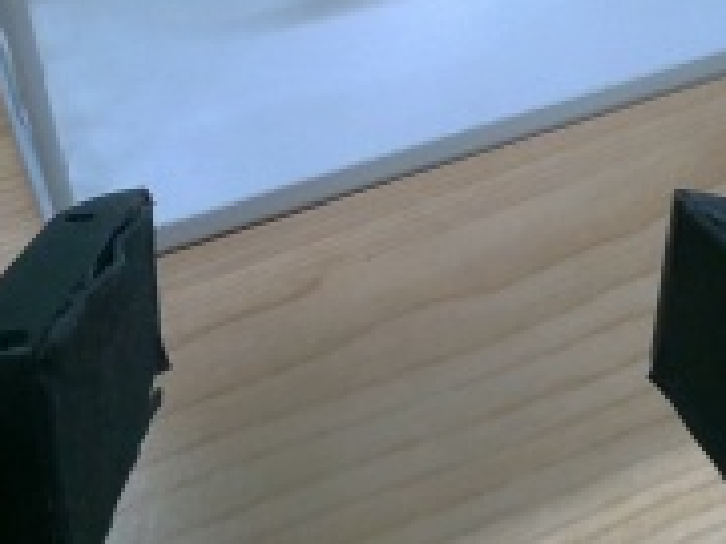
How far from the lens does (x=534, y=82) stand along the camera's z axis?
22.6 cm

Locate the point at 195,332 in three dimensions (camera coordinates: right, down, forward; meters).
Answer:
(-0.037, 0.013, 0.192)

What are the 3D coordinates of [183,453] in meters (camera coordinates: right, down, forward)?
(-0.036, 0.036, 0.178)

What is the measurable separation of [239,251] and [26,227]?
1.97 inches

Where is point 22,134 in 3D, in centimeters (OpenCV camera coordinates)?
(-8.3, -3.3, 20.7)

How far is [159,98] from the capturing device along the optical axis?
0.207 meters

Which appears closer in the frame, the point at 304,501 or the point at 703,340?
the point at 703,340

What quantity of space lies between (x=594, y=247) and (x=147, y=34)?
12.5cm

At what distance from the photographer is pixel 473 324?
0.667 ft

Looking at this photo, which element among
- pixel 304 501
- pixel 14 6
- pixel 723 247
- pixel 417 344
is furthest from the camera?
pixel 417 344

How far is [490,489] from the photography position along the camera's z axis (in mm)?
183

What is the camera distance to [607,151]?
23.7cm

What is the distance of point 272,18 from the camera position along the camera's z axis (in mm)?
226

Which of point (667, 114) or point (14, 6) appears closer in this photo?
point (14, 6)

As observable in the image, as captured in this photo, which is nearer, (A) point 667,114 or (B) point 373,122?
(B) point 373,122

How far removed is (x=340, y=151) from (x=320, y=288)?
33 mm

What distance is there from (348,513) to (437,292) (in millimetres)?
56

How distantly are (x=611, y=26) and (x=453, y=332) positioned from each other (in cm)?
10.3

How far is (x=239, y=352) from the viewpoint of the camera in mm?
192

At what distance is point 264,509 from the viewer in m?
0.175

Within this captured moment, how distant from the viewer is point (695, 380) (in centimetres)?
9.7

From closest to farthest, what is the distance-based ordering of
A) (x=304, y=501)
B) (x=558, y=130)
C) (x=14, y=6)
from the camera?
1. (x=14, y=6)
2. (x=304, y=501)
3. (x=558, y=130)
